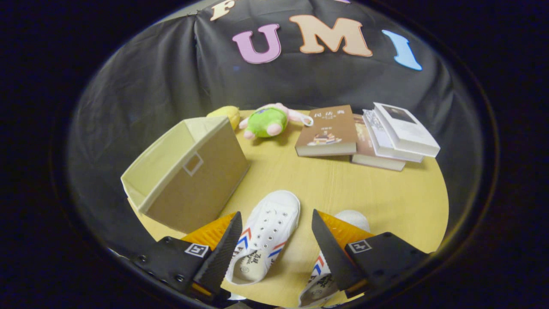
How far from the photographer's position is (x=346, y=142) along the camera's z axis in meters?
0.317

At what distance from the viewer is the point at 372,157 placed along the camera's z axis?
31.4 cm

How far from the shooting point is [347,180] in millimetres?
314

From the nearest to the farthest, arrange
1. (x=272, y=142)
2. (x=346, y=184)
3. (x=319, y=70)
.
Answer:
(x=346, y=184)
(x=272, y=142)
(x=319, y=70)

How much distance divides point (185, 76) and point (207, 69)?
0.551 feet

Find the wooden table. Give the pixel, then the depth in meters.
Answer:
(364, 193), 0.275 meters

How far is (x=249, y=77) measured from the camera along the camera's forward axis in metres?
0.716

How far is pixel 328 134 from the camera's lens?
1.231ft

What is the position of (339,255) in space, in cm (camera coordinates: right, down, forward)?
(4.0, 7.1, 6.4)

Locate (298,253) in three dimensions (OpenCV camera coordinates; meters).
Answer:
(0.038, 0.200, 0.206)

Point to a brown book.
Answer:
[328, 131]

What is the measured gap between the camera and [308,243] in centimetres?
22.0

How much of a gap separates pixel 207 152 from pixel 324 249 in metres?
0.256

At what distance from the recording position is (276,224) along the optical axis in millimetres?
217

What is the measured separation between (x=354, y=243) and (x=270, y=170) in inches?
12.86

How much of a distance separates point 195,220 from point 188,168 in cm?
12.5

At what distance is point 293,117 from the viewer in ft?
1.544

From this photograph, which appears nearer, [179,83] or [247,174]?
[247,174]

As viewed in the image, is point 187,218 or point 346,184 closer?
point 187,218

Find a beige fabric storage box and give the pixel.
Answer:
(188, 171)
